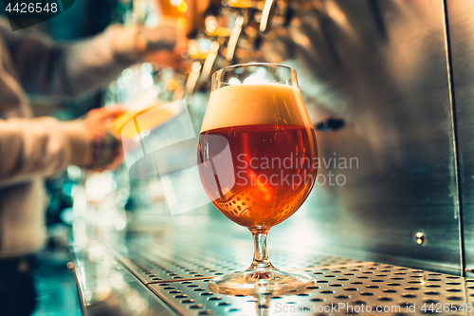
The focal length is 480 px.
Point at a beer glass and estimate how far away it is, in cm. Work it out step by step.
Position in the image: (257, 164)
Edge pixels: (255, 64), (261, 291)
Size in pixels = sqrt((261 - 255)**2 + (291 - 64)**2) = 227 px
Physical size ~ 16.9 cm
Distance from the camera = focal length * physical size / size in pixels = 480 * 16.9 / 227 = 35.7 cm
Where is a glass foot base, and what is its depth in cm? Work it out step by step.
Position in the image: (261, 283)
Edge pixels: (209, 285), (315, 281)
Size in pixels = sqrt((315 - 209)**2 + (285 - 281)**2) = 106 px
Physical size ~ 7.3 cm
Distance from the camera = focal length * physical size / size in pixels = 480 * 7.3 / 106 = 33.1 cm
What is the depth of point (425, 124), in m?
0.408
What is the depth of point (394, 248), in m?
0.443
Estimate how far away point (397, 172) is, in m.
0.440
